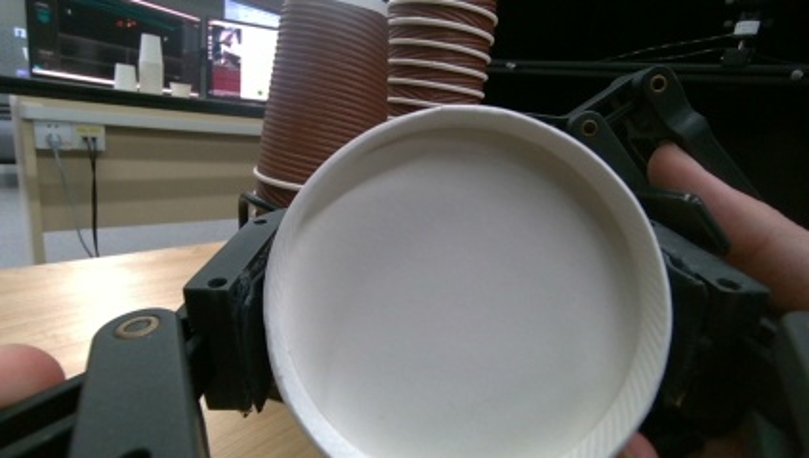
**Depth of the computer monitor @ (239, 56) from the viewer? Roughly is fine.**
Depth: 1946mm.

